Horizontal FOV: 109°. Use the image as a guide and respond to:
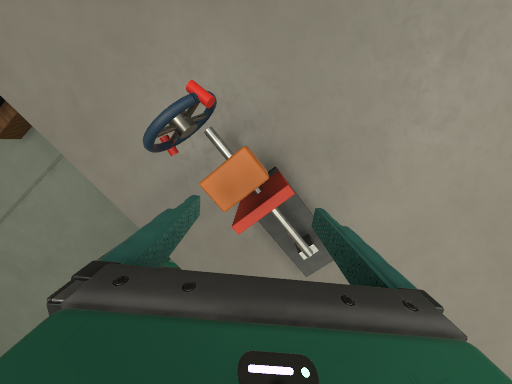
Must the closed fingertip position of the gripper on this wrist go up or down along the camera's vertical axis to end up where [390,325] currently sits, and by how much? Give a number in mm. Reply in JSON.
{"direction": "down", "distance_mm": 21}

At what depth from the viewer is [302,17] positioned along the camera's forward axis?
369 millimetres

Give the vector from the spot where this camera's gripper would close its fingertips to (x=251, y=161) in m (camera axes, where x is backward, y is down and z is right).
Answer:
(-0.053, -0.066, -0.008)

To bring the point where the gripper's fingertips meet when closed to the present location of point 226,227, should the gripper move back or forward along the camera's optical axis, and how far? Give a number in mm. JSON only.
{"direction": "forward", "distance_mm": 290}

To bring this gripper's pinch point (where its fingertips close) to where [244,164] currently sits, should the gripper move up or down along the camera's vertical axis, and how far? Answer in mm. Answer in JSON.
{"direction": "up", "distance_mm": 62}

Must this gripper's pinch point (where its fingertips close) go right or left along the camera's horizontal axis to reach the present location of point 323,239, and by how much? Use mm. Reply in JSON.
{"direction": "right", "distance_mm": 63}

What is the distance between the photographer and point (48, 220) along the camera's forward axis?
4.749 feet

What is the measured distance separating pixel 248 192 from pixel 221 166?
0.055 metres

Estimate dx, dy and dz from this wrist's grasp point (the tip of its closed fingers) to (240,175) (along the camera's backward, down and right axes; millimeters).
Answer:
(-58, -46, -24)

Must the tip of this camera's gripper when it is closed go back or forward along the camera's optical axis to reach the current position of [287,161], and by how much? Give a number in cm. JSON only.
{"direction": "forward", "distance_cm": 23.9}

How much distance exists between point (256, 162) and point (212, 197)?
8.5 centimetres

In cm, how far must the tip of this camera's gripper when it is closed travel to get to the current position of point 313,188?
29.6

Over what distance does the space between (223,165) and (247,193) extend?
0.054m

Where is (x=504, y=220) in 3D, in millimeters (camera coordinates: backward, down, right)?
(-476, 75, 650)

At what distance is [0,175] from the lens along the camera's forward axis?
135.6 cm

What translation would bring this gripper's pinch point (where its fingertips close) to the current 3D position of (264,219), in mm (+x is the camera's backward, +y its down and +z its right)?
(-258, 48, 20)

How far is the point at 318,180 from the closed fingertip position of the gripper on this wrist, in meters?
0.299

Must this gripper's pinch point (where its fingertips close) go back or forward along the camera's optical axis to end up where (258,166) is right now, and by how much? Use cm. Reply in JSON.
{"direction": "forward", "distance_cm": 5.5}

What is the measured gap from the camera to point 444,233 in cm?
48.9

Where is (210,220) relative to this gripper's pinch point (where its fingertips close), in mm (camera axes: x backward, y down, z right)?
(-285, 55, -125)
